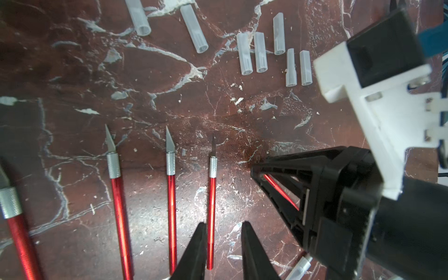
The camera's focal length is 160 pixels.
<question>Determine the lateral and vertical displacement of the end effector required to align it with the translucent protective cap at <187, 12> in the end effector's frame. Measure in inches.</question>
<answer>1.4 to the left; 4.9 up</answer>
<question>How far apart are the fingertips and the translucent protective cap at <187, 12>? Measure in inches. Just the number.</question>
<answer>7.1</answer>
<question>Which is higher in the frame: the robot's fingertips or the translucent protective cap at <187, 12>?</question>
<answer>the translucent protective cap at <187, 12></answer>
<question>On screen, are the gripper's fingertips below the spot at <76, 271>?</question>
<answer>no</answer>
